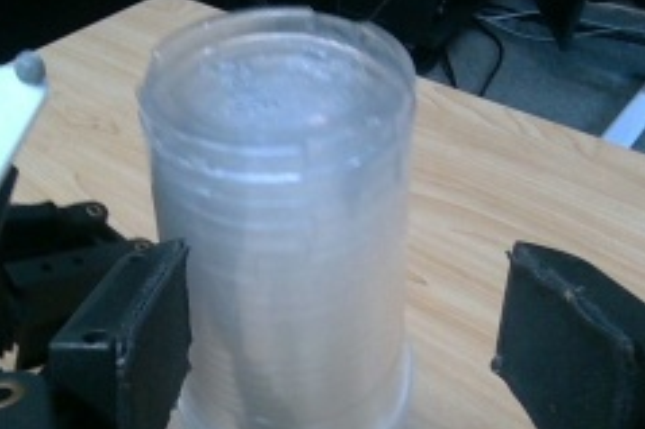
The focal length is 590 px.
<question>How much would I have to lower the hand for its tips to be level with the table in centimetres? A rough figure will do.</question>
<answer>I'd estimate 15 centimetres.</answer>
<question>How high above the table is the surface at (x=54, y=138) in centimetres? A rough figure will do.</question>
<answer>It's 0 centimetres up.</answer>
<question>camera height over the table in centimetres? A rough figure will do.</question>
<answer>The camera is at 24 centimetres.</answer>
